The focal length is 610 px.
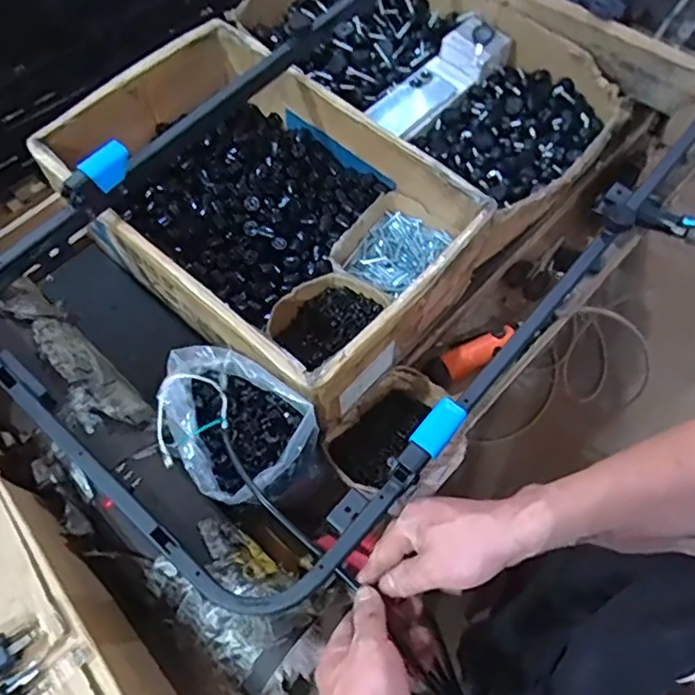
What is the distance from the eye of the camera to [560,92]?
3.268 feet

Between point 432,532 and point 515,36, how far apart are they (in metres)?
0.873

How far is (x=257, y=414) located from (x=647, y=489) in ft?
1.303

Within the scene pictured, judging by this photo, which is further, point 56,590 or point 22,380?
point 22,380

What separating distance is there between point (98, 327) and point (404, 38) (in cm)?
72.7

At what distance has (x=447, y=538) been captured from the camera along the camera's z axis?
0.487 metres

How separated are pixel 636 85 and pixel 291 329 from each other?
705 millimetres

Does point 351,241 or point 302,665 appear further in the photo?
point 351,241

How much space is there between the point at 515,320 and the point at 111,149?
2.006 feet

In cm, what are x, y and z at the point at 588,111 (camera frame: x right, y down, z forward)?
(38.9, -37.9, 98.7)

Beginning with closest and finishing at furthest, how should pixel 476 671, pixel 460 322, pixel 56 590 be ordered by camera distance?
pixel 56 590 → pixel 476 671 → pixel 460 322

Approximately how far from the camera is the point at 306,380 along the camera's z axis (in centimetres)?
65.8

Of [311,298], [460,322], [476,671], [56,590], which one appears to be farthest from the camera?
[460,322]

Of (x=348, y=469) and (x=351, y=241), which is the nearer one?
(x=348, y=469)

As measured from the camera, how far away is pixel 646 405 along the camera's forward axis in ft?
5.648

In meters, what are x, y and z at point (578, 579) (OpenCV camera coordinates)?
(0.245, 0.247, 0.651)

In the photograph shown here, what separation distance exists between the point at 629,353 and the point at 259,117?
1.102 metres

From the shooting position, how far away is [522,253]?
0.962 m

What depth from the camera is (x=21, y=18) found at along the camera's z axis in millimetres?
1801

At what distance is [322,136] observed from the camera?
940 millimetres

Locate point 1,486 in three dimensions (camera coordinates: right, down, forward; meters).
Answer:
(-0.305, 0.123, 0.540)

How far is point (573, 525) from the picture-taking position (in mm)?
464

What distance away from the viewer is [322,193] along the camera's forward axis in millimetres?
912
